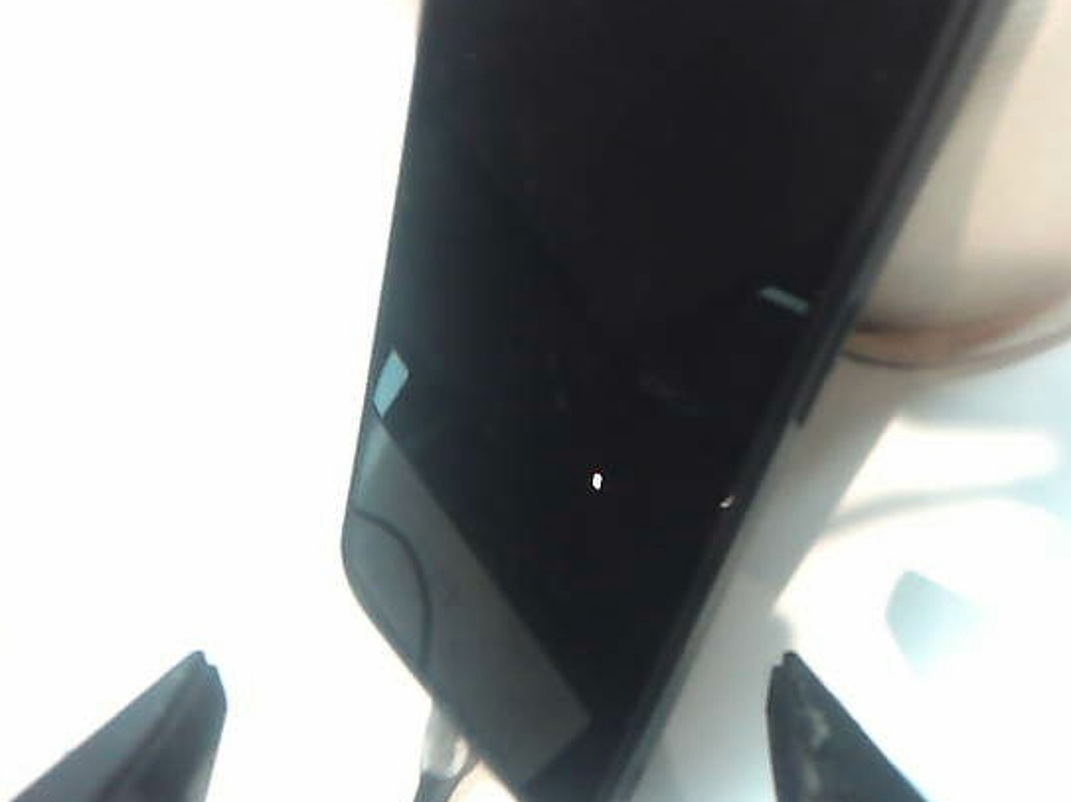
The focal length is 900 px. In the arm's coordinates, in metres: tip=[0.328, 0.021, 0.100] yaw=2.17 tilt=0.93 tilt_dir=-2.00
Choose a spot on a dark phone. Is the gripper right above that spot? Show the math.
Dark phone: pixel (686, 81)
Where the gripper would land: (696, 645)
Offset right in the image: about 0.017 m
Offset up in the image: about 0.069 m
Image right, in the arm's axes = (cos(yaw), sin(yaw)) = (cos(2.17), sin(2.17)) = (-0.564, 0.826)
Image up, in the arm's axes = (-sin(yaw), cos(yaw)) = (-0.826, -0.564)
Move = offset right * image right + offset up * image up = 0.017 * (-0.564, 0.826) + 0.069 * (-0.826, -0.564) = (-0.067, -0.025) m
Target = tip + move = (0.328, 0.021) + (-0.067, -0.025) = (0.261, -0.004) m
Length of the move = sqrt((-0.067)^2 + (-0.025)^2) = 0.072 m
Lined up (within 0.02 m)? 0.072 >= 0.02, so no
